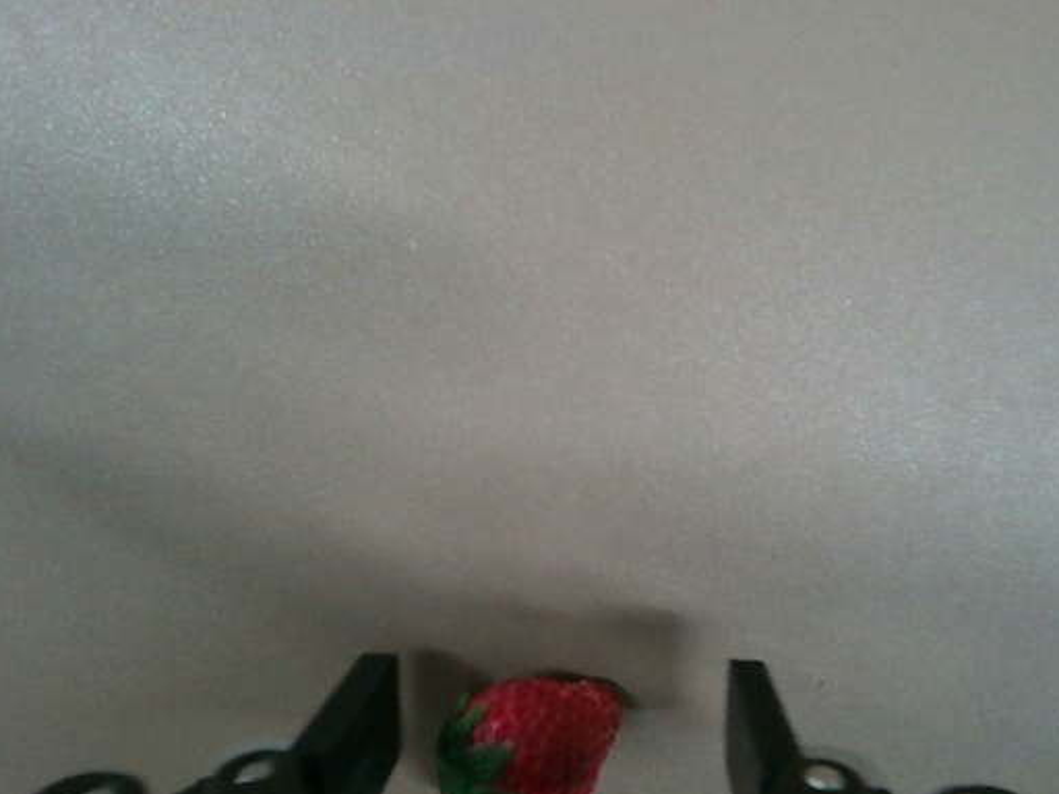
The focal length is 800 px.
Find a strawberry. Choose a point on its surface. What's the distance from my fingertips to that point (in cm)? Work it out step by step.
Where the fingertips would meet: at (562, 723), depth ~ 16.4 cm
Strawberry: at (526, 747), depth ~ 14.2 cm
Forward = object depth - fingertip depth = 14.2 - 16.4 = -2.2 cm
Right of the fingertips ~ -0.5 cm
Down from the fingertips ~ -0.4 cm
Distance = sqrt(forward**2 + right**2 + down**2) = sqrt((-2.2)**2 + (-0.5)**2 + (-0.4)**2) = 2.3 cm
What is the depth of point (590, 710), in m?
0.15
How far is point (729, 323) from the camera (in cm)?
15.6
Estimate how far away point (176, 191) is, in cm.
14.5
